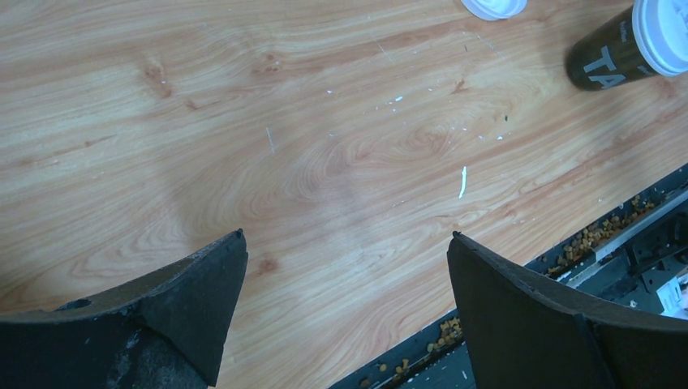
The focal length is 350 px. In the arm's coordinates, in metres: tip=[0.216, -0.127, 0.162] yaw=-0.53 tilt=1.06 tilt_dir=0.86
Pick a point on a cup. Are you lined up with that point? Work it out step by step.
Cup: pixel (634, 49)
Where the gripper would land if lowered vertically: (289, 241)
Gap right in the picture ≈ 0.321 m
Gap up in the picture ≈ 0.195 m
Picture right, in the arm's axes = (cos(yaw), sin(yaw)) = (cos(-0.53), sin(-0.53)) = (0.863, -0.506)
Picture up, in the arm's axes = (-sin(yaw), cos(yaw)) = (0.506, 0.863)
Move = gap right · picture right + gap up · picture up = 0.321 · (0.863, -0.506) + 0.195 · (0.506, 0.863) = (0.376, 0.006) m
Target = tip + move = (0.216, -0.127) + (0.376, 0.006) = (0.592, -0.121) m
Length of the move = √(0.376² + 0.006²) = 0.376 m
Lined up (within 0.02 m)? 0.376 ≥ 0.02, so no
